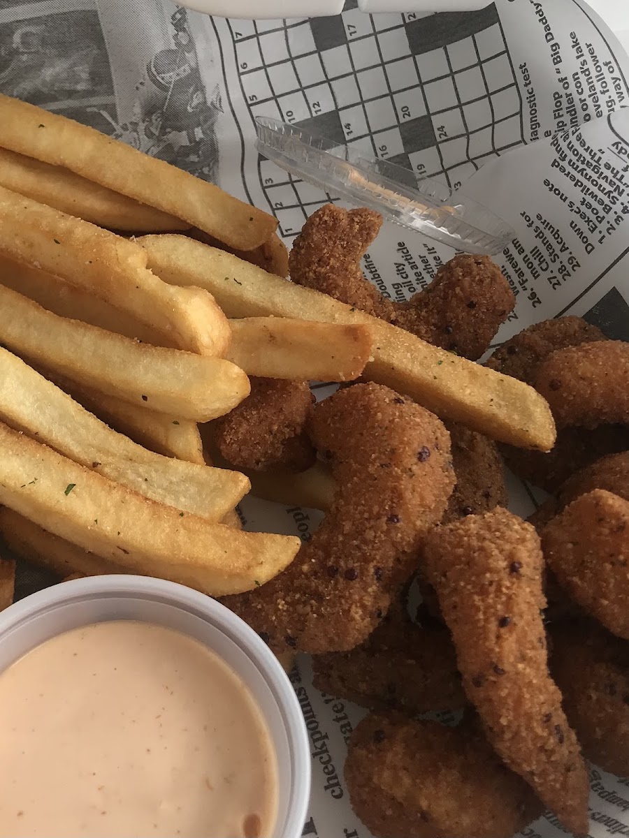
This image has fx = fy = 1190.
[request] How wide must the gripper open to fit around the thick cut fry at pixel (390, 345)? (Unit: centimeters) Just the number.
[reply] 1.1
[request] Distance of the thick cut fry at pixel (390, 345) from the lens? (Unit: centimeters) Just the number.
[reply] 24.3
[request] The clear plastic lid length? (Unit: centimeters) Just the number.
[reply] 6.6
